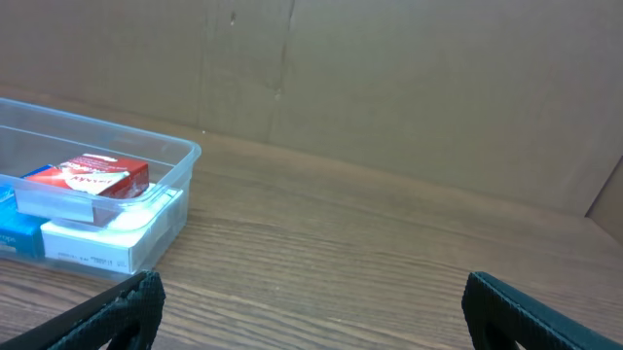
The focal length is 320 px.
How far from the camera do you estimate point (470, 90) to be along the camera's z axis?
0.558 metres

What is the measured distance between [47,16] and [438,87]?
2.381ft

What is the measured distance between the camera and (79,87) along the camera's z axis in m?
0.628

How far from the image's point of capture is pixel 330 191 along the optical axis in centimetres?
52.1

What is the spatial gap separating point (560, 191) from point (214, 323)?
681mm

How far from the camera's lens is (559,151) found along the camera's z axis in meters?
0.586

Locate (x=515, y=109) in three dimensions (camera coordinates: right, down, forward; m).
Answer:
(0.372, -0.115, 0.563)

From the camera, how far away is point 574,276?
0.444 metres

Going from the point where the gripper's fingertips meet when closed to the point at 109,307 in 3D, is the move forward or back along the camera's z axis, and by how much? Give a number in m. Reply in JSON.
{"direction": "back", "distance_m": 0.023}

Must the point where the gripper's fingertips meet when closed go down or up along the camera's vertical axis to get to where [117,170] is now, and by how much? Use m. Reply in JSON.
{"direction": "up", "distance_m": 0.038}

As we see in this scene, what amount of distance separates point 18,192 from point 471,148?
0.655 meters

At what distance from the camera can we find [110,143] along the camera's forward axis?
14.11 inches

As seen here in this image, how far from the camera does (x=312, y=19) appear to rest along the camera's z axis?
53.7cm

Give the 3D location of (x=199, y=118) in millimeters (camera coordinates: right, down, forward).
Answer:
(-219, -111, 631)

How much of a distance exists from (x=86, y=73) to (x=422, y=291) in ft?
2.316

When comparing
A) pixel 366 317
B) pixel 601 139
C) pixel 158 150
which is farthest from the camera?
pixel 601 139

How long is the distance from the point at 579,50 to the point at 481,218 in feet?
1.048

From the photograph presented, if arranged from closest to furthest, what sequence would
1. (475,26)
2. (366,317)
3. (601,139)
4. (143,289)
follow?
(143,289) < (366,317) < (475,26) < (601,139)

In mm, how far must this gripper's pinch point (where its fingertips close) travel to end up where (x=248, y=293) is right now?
238

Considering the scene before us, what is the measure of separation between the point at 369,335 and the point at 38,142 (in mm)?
432

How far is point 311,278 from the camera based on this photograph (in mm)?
343

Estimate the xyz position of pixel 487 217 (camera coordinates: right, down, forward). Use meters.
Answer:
(0.311, 0.076, 0.547)

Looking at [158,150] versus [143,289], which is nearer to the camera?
[143,289]

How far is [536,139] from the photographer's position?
1.906ft

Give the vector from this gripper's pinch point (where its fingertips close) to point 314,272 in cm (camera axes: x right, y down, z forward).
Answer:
(0.7, 7.6, 25.8)

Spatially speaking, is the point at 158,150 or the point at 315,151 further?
the point at 315,151

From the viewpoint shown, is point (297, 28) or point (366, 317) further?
point (297, 28)
